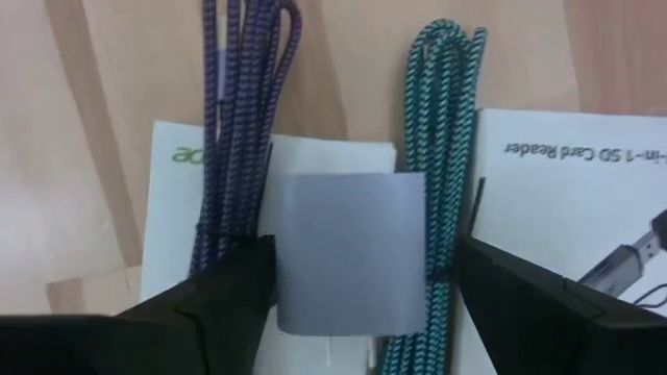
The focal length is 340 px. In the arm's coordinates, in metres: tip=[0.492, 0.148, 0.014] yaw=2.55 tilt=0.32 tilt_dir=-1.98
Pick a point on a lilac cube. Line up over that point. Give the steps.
Lilac cube: pixel (350, 251)
Where the gripper would land: (368, 246)
Gap right in the picture ≈ -0.006 m
Gap up in the picture ≈ 0.002 m
Picture right, in the arm's axes = (cos(yaw), sin(yaw)) = (cos(2.55), sin(2.55)) = (-0.830, 0.558)
Picture up, in the arm's axes = (-sin(yaw), cos(yaw)) = (-0.558, -0.830)
Move = gap right · picture right + gap up · picture up = -0.006 · (-0.830, 0.558) + 0.002 · (-0.558, -0.830) = (0.004, -0.005) m
Target = tip + move = (0.492, 0.148) + (0.004, -0.005) = (0.496, 0.143) m
Length of the move = √(0.004² + (-0.005)²) = 0.006 m
Already lined up (within 0.02 m)? 0.006 < 0.02, so yes
